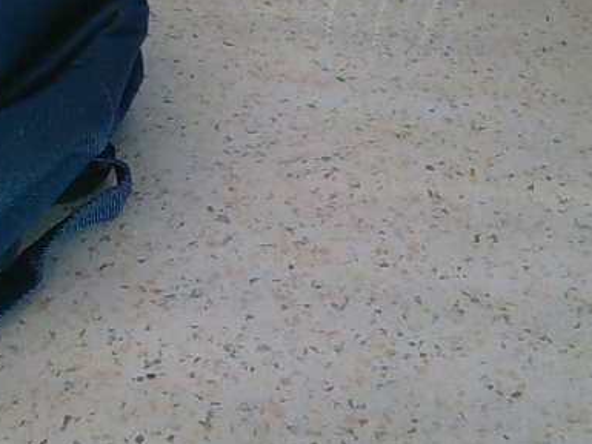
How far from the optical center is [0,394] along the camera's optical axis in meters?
0.162

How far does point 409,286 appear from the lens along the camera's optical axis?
0.213m

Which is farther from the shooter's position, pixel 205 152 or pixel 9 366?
pixel 205 152

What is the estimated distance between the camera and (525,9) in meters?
0.364

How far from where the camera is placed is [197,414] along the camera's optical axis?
16.8 cm

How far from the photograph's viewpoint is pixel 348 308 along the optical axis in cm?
20.2

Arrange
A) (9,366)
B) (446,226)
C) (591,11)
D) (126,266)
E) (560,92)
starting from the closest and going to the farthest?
(9,366) < (126,266) < (446,226) < (560,92) < (591,11)

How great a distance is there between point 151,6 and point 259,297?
0.628ft

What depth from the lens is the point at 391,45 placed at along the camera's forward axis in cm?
32.0

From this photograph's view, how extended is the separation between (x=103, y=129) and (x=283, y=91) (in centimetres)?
12.8

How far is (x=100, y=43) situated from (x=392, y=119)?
14.2 cm

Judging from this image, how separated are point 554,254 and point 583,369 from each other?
4.9cm

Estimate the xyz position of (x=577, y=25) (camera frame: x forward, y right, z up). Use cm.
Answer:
(35.8, 15.1, 10.6)

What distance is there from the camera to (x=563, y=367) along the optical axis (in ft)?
0.651

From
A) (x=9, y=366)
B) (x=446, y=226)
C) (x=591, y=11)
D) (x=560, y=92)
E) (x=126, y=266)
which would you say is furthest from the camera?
(x=591, y=11)

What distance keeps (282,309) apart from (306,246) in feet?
0.098

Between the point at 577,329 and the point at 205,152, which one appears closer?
the point at 577,329

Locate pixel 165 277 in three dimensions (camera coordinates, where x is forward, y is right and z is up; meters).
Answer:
(0.200, -0.044, -0.019)

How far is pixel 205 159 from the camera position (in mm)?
244

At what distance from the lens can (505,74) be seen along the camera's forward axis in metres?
0.315

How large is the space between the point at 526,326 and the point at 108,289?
0.140 meters

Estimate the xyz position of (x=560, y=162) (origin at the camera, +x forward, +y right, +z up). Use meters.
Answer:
(0.273, 0.111, 0.025)
